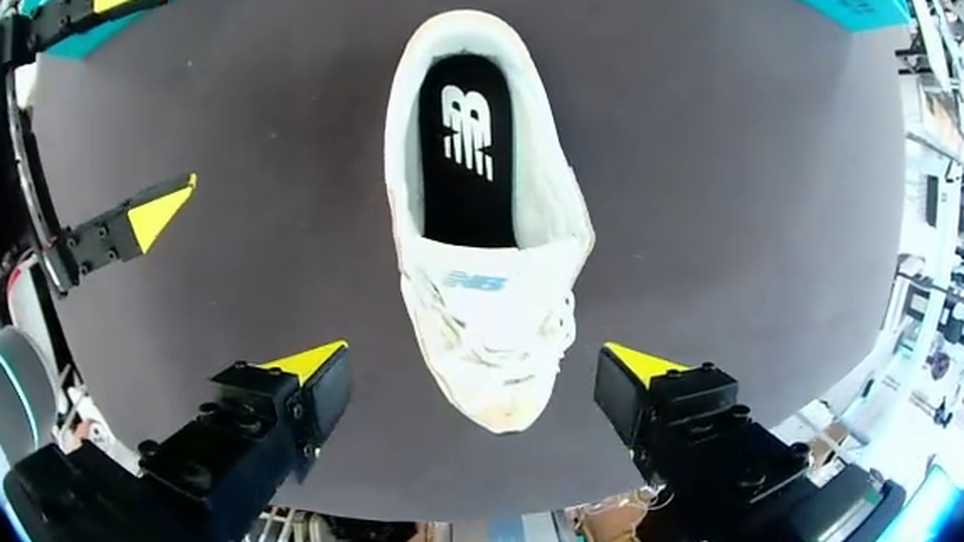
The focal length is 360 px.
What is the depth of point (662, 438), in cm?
6.1
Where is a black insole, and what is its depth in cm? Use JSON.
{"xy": [465, 105], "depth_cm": 20.7}
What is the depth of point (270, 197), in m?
0.25
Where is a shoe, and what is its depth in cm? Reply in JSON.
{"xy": [492, 223], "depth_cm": 22.3}
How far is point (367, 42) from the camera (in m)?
0.23
